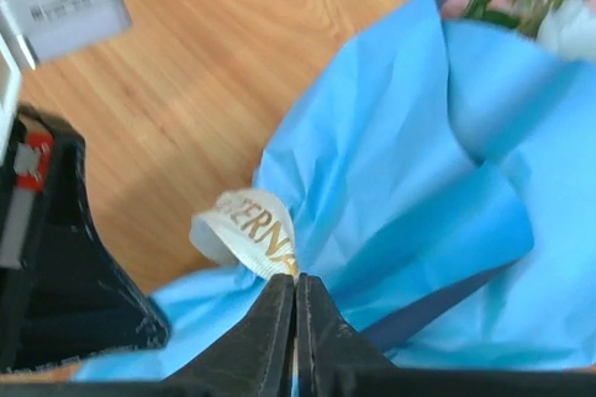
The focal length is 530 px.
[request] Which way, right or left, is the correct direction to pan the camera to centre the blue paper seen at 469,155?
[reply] right
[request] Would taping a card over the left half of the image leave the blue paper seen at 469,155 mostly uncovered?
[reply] yes
